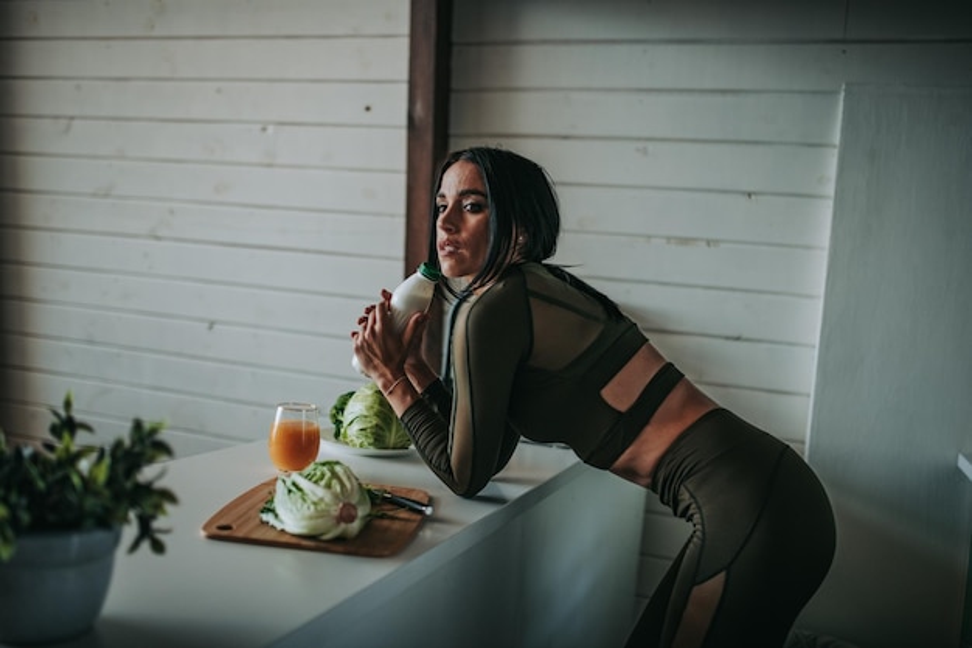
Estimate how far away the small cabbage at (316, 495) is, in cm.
139.9
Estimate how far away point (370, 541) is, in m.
1.427
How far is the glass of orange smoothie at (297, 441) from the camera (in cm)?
172.9
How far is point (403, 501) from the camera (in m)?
1.600
